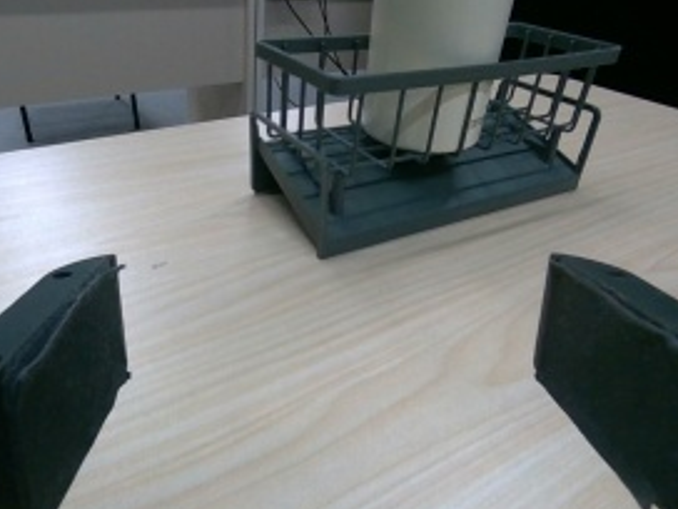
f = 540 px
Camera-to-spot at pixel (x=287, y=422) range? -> 0.212 metres.
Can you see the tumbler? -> Yes.
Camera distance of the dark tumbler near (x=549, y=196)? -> No dark tumbler in view.
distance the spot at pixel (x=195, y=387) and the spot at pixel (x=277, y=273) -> 0.092 metres.
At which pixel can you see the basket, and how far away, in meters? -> (x=410, y=180), 0.362 metres
